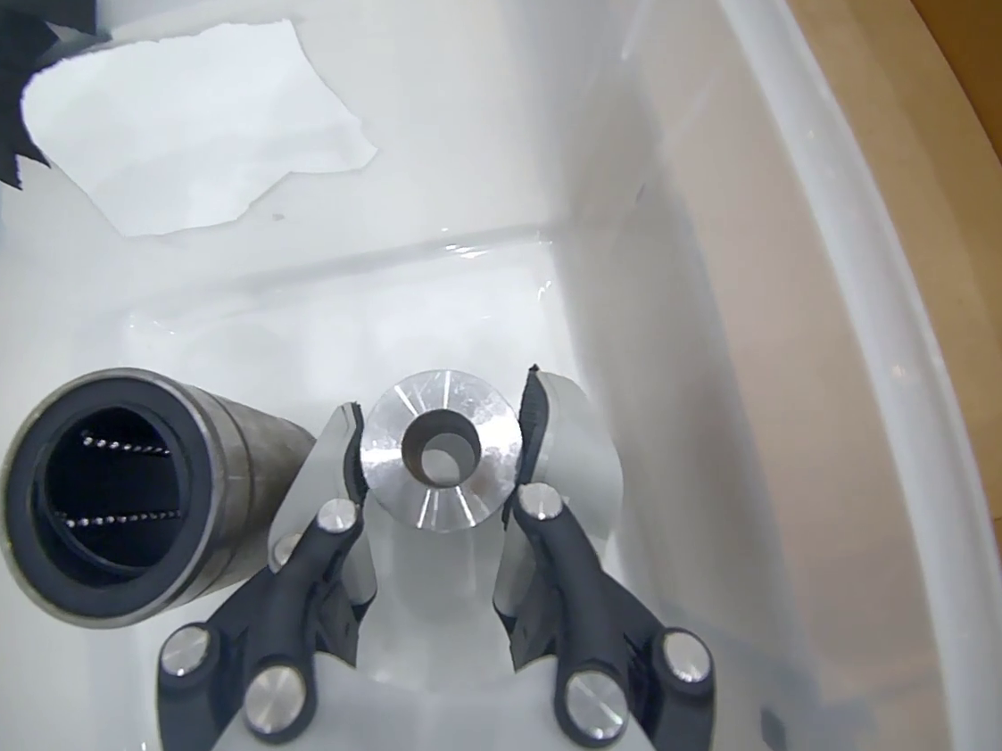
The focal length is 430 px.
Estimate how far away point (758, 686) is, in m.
0.09
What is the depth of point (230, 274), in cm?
15.7
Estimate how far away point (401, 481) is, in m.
0.10
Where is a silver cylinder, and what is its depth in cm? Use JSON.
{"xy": [143, 491], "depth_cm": 10.4}
